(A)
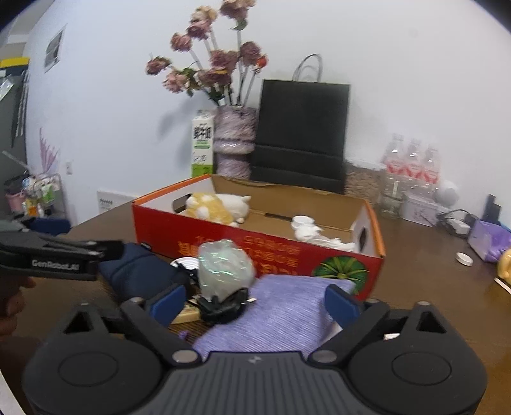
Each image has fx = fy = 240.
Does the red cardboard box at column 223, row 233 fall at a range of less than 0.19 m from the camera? no
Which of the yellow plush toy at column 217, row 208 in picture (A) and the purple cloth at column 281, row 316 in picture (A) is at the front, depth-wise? Looks like the purple cloth.
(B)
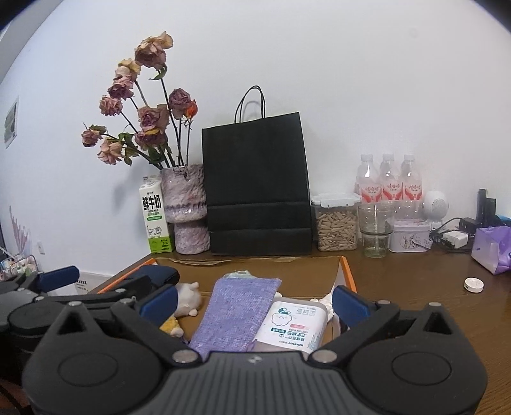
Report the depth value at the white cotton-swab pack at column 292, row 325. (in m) 0.225 m from the camera.
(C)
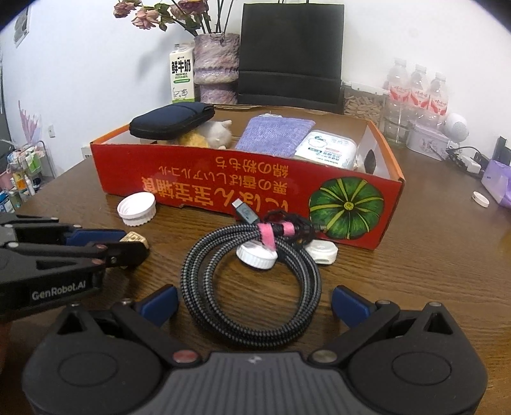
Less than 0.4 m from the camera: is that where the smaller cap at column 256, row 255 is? yes
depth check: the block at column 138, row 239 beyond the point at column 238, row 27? no
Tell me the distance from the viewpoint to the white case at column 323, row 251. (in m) 0.177 m.
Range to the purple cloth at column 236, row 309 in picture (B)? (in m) I'd estimate 0.283 m.
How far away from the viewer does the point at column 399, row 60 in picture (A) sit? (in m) It's roughly 0.492 m from the lens.
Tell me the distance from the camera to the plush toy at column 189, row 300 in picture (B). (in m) About 0.343 m from the camera.
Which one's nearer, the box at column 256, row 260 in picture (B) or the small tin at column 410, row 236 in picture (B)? the box
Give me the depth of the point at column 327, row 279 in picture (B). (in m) The point at column 327, row 279 in picture (B) sits about 0.351 m away.
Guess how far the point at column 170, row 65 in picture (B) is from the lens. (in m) Looks like 0.622 m.
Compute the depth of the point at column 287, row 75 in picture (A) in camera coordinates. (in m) Close to 0.645 m.
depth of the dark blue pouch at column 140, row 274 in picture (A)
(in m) 0.226 m or so.
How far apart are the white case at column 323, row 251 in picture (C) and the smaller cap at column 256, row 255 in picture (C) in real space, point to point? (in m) Somewhere around 0.052 m.
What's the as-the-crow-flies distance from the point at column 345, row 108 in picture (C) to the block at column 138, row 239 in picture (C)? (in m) I'd say 0.541 m.
